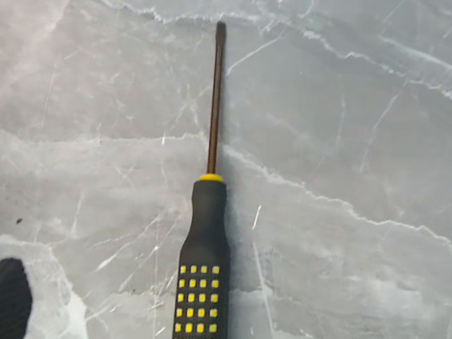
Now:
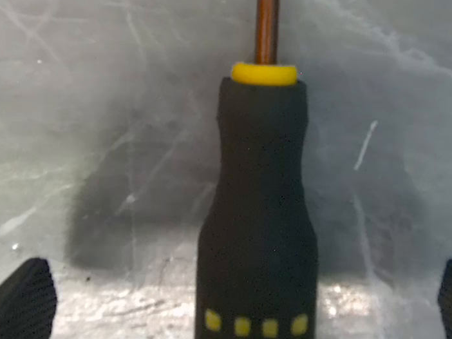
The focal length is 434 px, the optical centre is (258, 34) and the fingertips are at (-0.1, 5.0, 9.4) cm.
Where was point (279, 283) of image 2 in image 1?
[208, 255]
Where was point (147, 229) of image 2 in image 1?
[161, 263]
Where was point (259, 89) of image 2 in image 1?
[206, 181]
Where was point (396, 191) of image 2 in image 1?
[271, 239]
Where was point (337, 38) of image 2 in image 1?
[242, 171]
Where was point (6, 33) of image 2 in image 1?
[115, 177]
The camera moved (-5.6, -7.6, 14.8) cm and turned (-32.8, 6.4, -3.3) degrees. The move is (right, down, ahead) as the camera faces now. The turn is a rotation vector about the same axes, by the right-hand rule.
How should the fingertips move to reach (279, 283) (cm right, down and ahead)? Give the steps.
Match in image 1: (208, 255)
Lens distortion: small
Corrected for the turn = (208, 255) rotated by (32.8, -6.4, 3.3) degrees = (160, -13)
Shift in y = -13 − 283 = -296 px
Pixels from centre = -13 − 34 = -47 px
Depth = (focal length × move down − pixels from centre × move ahead) ÷ shift = (434 × (-7.6) − (-47) × 14.8) ÷ (-296) = (-3298.4 − (-695.6)) ÷ (-296) = -2602.8 ÷ (-296) = 8.8 cm
Right of the camera ≈ 0.4 cm
Down from the camera ≈ 4.7 cm
From the fingertips = (right, down, depth) − fingertips = (0.4, 4.7, 8.8) − (-0.1, 5.0, 9.4) = (0.5, -0.3, -0.6) cm
Between the fingers? yes
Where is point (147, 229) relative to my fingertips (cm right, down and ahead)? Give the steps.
Match in image 1: (161, 263)
Lens distortion: small
Corrected for the turn = (161, 263) rotated by (32.8, -6.4, 3.3) degrees = (116, -8)
Shift in y = -8 − 229 = -237 px
Pixels from centre = -8 − 34 = -42 px
Depth = (focal length × move down − pixels from centre × move ahead) ÷ shift = (434 × (-7.6) − (-42) × 14.8) ÷ (-237) = (-3298.4 − (-621.6)) ÷ (-237) = -2676.8 ÷ (-237) = 11.3 cm
Right of the camera ≈ -2.9 cm
Down from the camera ≈ 4.7 cm
From the fingertips = (right, down, depth) − fingertips = (-2.9, 4.7, 11.3) − (-0.1, 5.0, 9.4) = (-2.8, -0.3, 1.9) cm
Between the fingers? no
